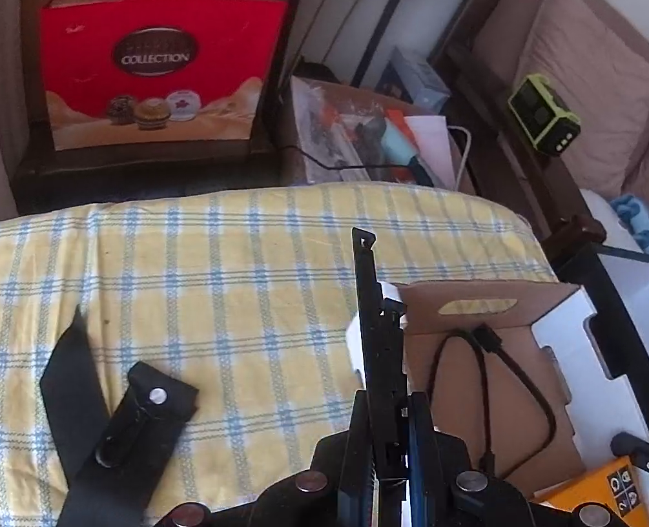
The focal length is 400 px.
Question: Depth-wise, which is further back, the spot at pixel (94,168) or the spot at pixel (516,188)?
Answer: The spot at pixel (516,188).

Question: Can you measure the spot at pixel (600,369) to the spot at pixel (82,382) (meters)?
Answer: 0.339 m.

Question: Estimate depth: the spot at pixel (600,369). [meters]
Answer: 0.233 m.

